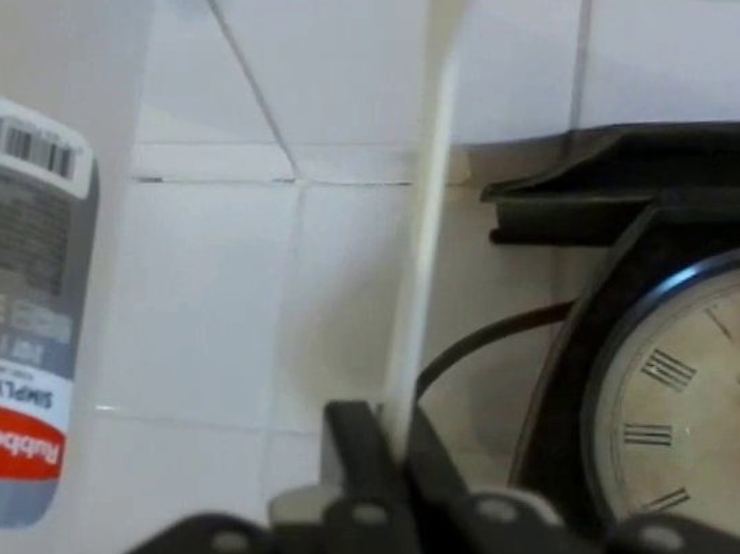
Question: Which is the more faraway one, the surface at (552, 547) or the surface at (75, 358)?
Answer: the surface at (75, 358)

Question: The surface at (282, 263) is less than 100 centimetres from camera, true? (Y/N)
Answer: Y

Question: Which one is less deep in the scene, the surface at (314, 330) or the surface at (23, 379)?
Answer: the surface at (23, 379)

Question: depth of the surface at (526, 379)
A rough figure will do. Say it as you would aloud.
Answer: forty centimetres

